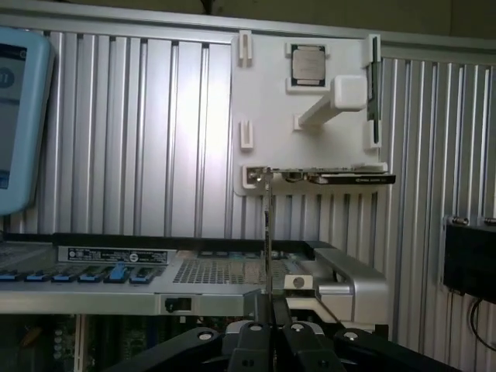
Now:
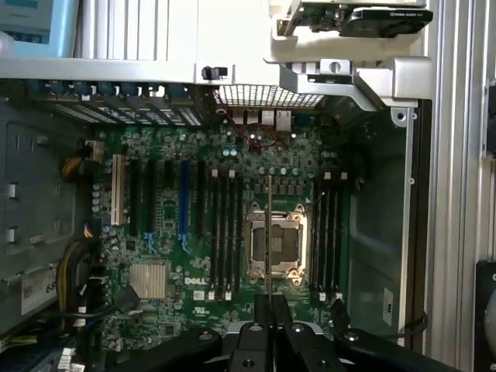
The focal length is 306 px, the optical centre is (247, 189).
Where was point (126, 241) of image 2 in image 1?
out of view
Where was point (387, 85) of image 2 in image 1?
[347, 310]
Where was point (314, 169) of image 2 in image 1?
hidden
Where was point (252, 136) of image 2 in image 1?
hidden
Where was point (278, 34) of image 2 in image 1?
[248, 180]
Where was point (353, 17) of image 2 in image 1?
[320, 181]
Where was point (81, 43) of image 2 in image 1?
[44, 175]
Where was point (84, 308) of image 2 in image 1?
out of view
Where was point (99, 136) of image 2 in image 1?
hidden
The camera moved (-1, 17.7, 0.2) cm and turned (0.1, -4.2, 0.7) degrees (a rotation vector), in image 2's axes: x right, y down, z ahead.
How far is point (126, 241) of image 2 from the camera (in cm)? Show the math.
Same point in image 1: out of view, so can't triangulate
Depth ≈ 38.3 cm
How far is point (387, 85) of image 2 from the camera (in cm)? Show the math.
Same point in image 1: (347, 310)
Lens distortion: small
Corrected for the turn = (347, 310) rotated by (-0.1, 4.2, -0.7) degrees = (374, 313)
Shift in y = 313 − 85 = 228 px
Pixels from centre = 313 − 189 = 124 px
Depth = (focal length × move down − pixels from centre × move ahead) / shift = (306 × 17.7 − 124 × 0.2) / 228 = (5416.2 − 24.8) / 228 = 5391.4 / 228 = 23.6 cm
